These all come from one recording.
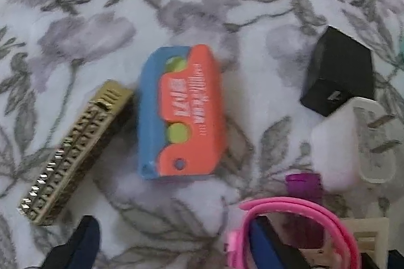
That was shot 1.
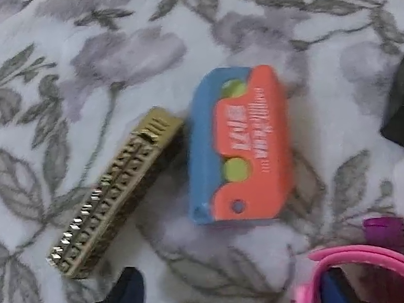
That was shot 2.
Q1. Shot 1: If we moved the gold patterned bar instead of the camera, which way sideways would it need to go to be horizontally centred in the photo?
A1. Right.

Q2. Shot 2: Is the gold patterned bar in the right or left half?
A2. Left.

